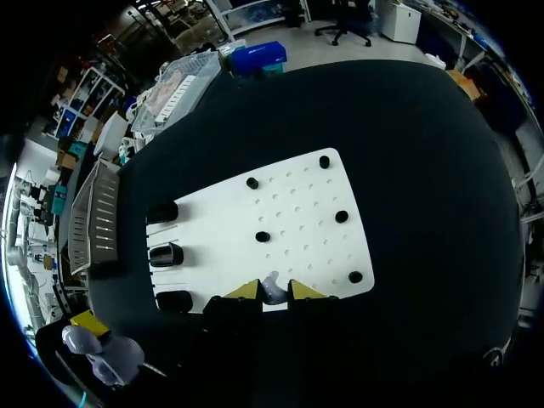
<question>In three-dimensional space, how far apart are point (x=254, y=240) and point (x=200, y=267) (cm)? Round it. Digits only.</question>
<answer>8</answer>
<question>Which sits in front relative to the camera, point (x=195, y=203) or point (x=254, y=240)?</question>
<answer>point (x=254, y=240)</answer>
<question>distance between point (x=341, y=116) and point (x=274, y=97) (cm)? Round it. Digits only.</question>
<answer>10</answer>
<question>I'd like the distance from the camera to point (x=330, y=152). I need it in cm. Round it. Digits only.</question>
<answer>18</answer>
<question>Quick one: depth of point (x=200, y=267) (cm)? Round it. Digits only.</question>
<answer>20</answer>
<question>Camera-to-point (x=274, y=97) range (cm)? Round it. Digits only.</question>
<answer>23</answer>
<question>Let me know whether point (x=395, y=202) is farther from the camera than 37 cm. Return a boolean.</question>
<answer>False</answer>
